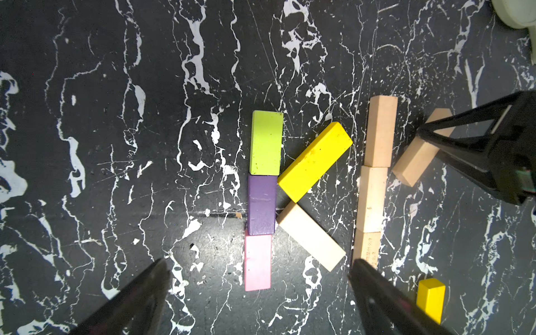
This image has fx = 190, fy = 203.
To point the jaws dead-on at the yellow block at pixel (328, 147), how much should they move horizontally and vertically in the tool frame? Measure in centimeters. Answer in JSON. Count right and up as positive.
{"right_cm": 7.1, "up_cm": 1.2}

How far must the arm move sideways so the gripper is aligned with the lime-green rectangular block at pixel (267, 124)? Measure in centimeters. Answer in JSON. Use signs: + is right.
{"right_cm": 0.4}

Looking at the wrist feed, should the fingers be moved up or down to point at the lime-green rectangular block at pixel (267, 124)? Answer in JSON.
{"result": "up"}

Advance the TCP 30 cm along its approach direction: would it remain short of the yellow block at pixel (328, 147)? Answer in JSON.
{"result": false}

